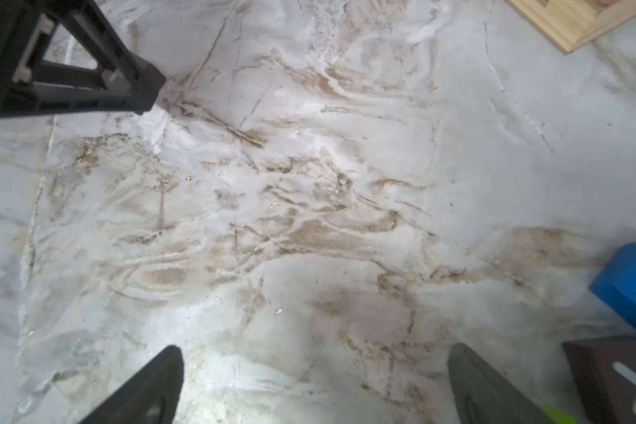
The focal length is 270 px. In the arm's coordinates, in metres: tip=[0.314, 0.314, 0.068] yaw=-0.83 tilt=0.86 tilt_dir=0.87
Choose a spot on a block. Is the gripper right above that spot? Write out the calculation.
Block: pixel (628, 387)
Going straight down, the gripper lands at: (331, 347)
Error right in the picture ≈ 0.123 m
Error up in the picture ≈ -0.009 m
Picture right, in the arm's axes = (cos(yaw), sin(yaw)) = (cos(-0.83), sin(-0.83)) = (0.675, -0.738)
Picture up, in the arm's axes = (-sin(yaw), cos(yaw)) = (0.738, 0.675)
Move = error right · picture right + error up · picture up = 0.123 · (0.675, -0.738) + (-0.009) · (0.738, 0.675) = (0.076, -0.097) m
Target = tip + move = (0.314, 0.314) + (0.076, -0.097) = (0.390, 0.217) m
Length of the move = √(0.076² + (-0.097)²) = 0.123 m
Lined up (within 0.02 m)? 0.123 ≥ 0.02, so no
